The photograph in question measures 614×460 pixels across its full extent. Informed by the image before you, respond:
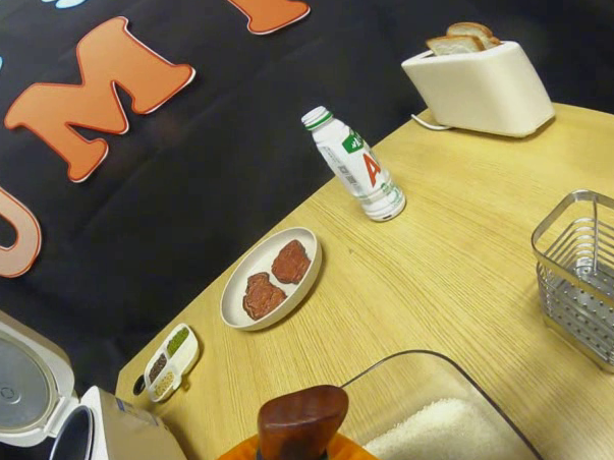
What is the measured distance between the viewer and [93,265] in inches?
26.12

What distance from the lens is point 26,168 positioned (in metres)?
0.521

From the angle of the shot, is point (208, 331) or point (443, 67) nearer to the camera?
point (443, 67)

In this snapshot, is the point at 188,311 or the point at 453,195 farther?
the point at 188,311

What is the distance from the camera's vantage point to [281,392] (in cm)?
32.8

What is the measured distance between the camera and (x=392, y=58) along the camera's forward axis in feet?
2.224

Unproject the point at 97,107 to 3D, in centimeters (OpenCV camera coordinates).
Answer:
(-42.5, -32.2, 54.5)

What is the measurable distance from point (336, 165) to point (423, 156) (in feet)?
0.692

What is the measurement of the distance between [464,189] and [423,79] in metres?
0.236

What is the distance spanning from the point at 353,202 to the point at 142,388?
61.2 cm

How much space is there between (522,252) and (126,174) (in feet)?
2.330

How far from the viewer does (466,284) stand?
29.1cm

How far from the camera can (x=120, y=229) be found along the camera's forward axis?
66.3 centimetres

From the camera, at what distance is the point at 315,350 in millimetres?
351

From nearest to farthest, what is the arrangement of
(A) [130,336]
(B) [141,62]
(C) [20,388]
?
1. (C) [20,388]
2. (B) [141,62]
3. (A) [130,336]

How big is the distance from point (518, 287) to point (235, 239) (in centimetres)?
63.3

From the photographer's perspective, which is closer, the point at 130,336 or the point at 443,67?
the point at 443,67

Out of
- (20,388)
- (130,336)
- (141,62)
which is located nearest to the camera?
(20,388)

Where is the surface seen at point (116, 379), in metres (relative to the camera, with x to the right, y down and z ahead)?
(-0.591, 0.494, 0.783)

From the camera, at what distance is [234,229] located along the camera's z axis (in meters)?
0.755

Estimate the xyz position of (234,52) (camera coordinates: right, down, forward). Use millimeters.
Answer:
(-141, -441, 592)

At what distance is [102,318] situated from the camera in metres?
0.715

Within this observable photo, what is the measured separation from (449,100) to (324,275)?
37.8 cm
